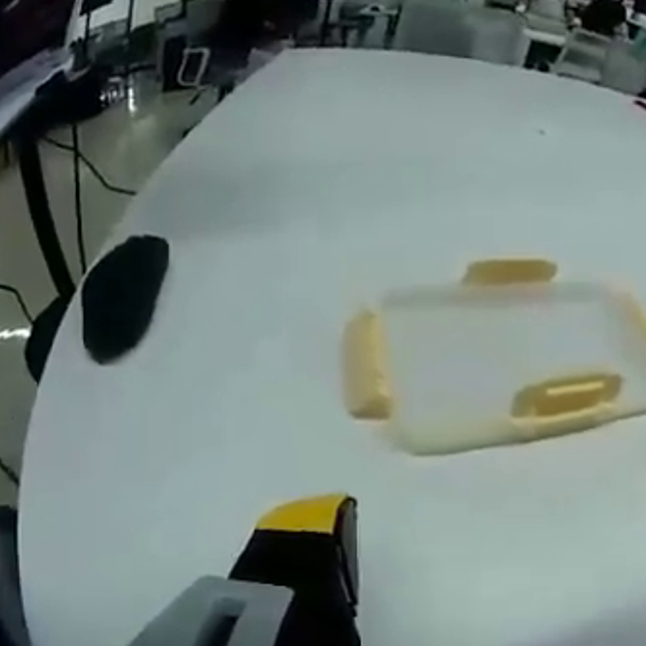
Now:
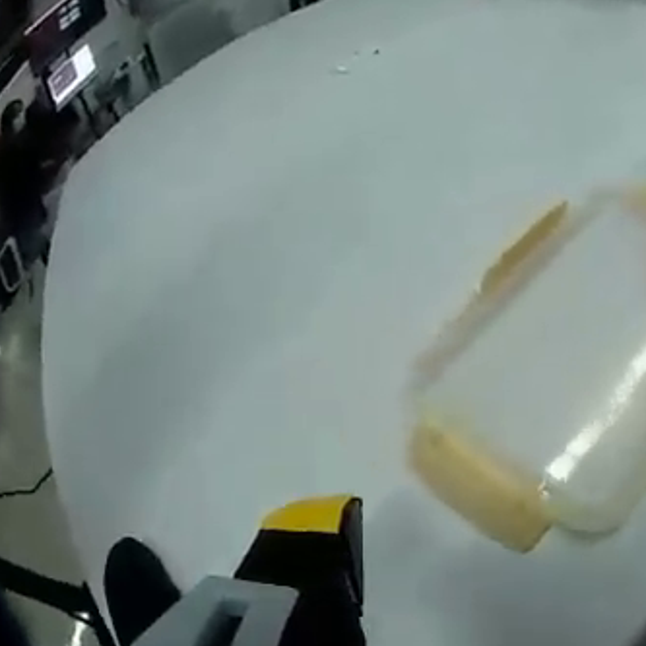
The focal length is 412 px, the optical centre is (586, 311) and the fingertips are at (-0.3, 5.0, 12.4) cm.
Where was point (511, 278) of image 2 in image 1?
[486, 288]
